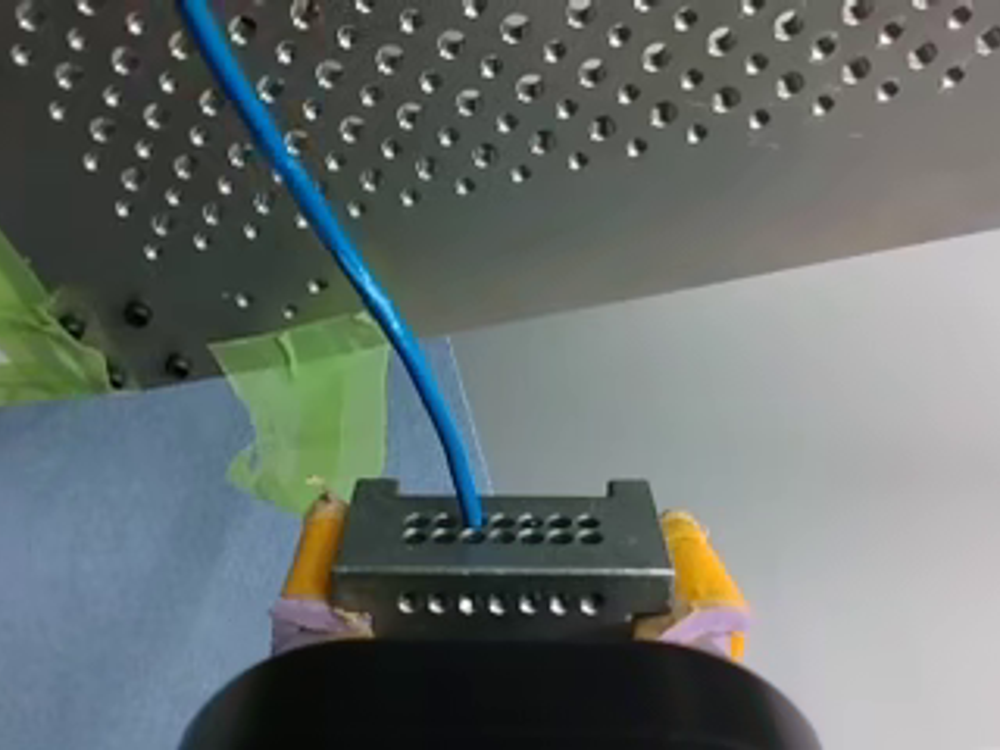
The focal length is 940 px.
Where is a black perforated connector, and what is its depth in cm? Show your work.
Position in the image: (498, 579)
Edges: (335, 557), (667, 557)
Apparent size = 667 - 335 = 332 px
True size ≈ 4.0 cm
Depth = focal length * true size / apparent size = 940 * 4.0 / 332 = 11.3 cm
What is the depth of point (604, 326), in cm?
58.1
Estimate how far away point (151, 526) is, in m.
0.561
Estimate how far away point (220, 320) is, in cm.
37.7
